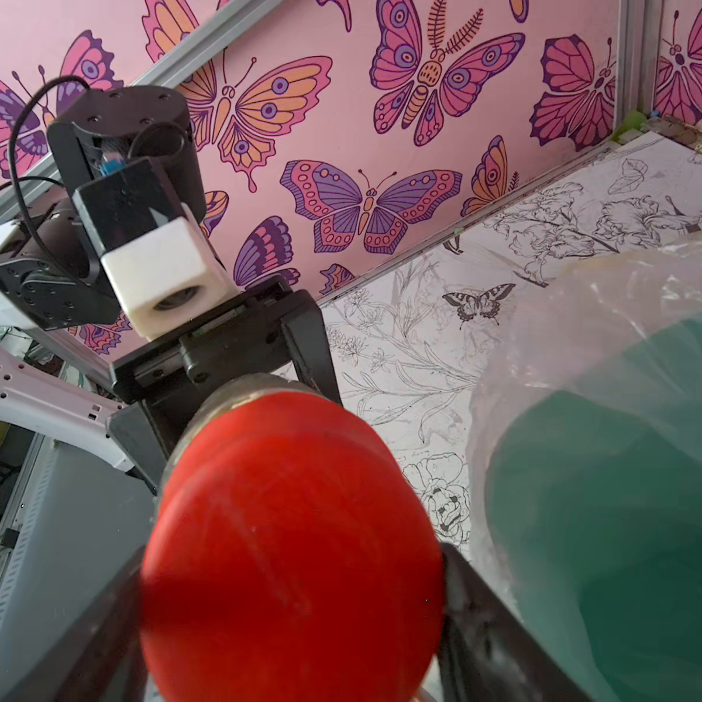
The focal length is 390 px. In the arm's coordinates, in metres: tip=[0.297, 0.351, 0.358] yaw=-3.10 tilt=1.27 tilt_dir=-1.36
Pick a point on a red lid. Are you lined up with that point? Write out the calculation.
Red lid: pixel (289, 547)
Where the gripper would land if lowered vertically: (295, 569)
Gap right in the image ≈ 0.010 m
Gap up in the image ≈ -0.003 m
Image right, in the arm's axes = (cos(yaw), sin(yaw)) = (cos(-3.10), sin(-3.10)) = (-0.999, -0.042)
Image up, in the arm's axes = (-sin(yaw), cos(yaw)) = (0.042, -0.999)
Move = gap right · image right + gap up · image up = 0.010 · (-0.999, -0.042) + (-0.003) · (0.042, -0.999) = (-0.010, 0.003) m
Target = tip + move = (0.297, 0.351) + (-0.010, 0.003) = (0.287, 0.354) m
Length of the move = √((-0.010)² + 0.003²) = 0.010 m
Lined up (within 0.02 m)? 0.010 < 0.02, so yes
